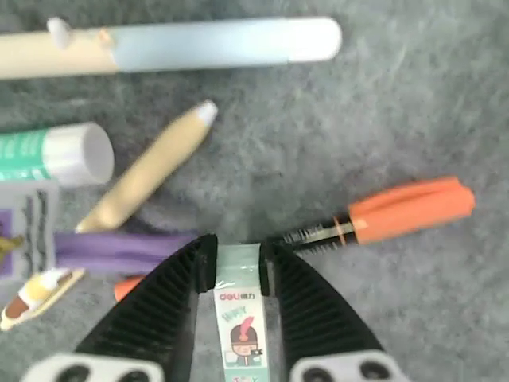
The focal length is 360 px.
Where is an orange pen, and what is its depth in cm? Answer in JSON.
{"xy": [398, 208], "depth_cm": 12.8}
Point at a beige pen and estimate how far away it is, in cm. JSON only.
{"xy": [152, 170], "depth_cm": 12.5}
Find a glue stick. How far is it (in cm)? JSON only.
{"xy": [60, 153], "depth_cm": 11.2}
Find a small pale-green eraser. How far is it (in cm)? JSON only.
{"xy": [239, 305], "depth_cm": 12.8}
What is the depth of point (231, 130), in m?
0.126
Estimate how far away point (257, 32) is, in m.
0.106
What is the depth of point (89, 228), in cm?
13.5
